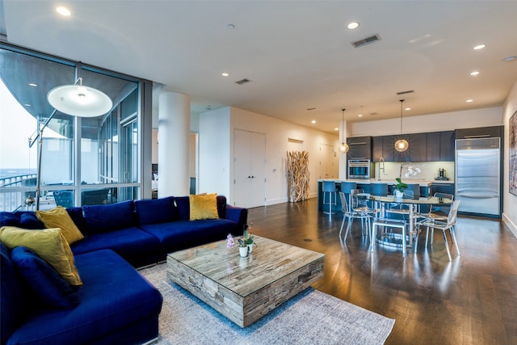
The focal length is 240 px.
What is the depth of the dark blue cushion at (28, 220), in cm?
248.2
